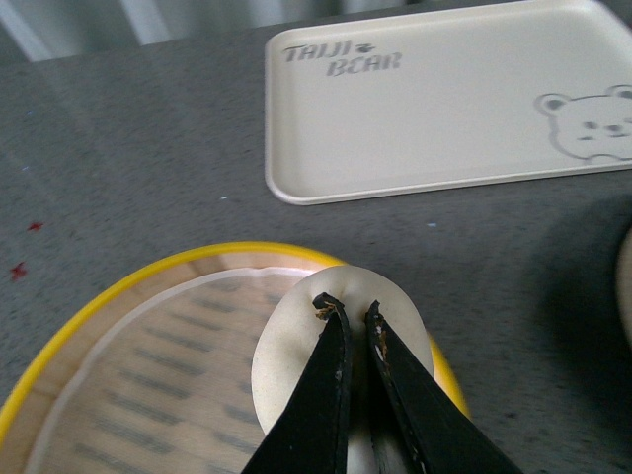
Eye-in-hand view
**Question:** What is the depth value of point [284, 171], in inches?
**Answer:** About 13.1 in

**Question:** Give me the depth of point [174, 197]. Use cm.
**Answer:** About 33.3 cm

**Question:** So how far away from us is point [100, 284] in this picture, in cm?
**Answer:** About 29.1 cm

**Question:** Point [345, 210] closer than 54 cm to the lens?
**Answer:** Yes

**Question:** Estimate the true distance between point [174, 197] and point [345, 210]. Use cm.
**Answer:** About 14.6 cm

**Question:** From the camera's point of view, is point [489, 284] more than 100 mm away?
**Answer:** Yes

